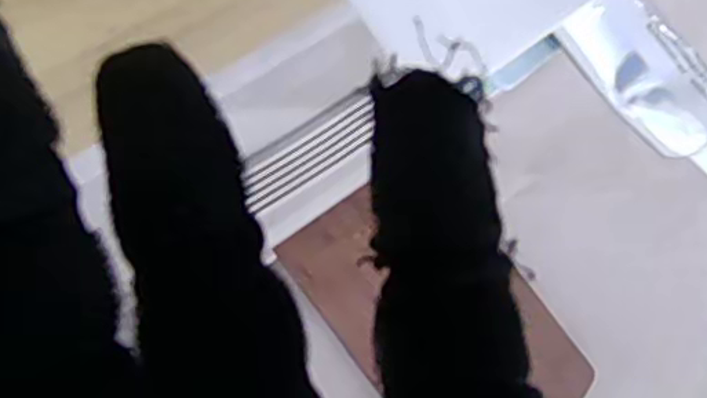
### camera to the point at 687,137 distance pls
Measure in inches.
13.1 inches

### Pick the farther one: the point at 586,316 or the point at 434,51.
the point at 586,316

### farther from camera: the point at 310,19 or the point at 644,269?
the point at 644,269

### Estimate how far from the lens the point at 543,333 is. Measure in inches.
26.4 inches

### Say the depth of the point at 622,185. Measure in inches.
28.5 inches

